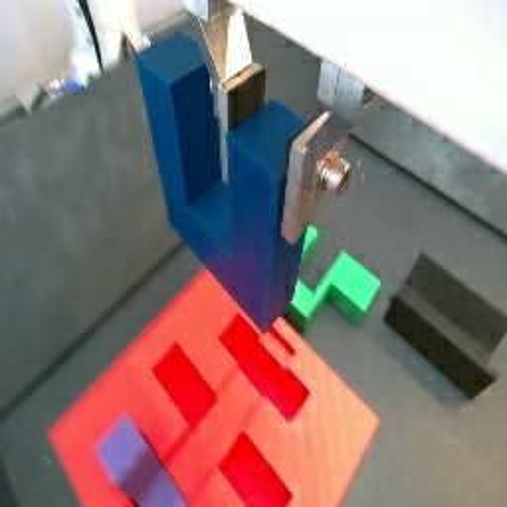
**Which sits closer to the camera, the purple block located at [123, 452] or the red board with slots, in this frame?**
the purple block

